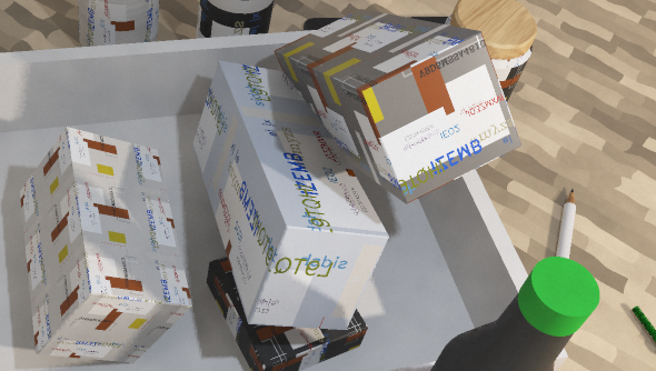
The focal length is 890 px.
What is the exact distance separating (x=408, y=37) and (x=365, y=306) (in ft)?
0.666

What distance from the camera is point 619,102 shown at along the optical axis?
2.709ft

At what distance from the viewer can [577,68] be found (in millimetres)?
845

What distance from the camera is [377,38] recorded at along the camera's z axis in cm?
56.1

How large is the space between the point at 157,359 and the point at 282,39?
26.1cm

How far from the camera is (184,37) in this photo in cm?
77.6

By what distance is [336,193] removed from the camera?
1.764 ft

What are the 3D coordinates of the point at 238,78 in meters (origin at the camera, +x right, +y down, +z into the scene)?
(-0.063, -0.076, 0.627)

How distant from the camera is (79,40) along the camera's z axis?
0.750 metres

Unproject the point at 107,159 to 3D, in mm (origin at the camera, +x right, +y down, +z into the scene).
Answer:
(-143, -17, 568)

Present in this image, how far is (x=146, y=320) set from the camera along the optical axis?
1.751ft

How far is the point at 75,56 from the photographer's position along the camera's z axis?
0.633 meters

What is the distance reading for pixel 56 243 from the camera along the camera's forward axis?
53.9cm

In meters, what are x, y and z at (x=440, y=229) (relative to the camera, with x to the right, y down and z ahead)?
(0.084, 0.033, 0.673)
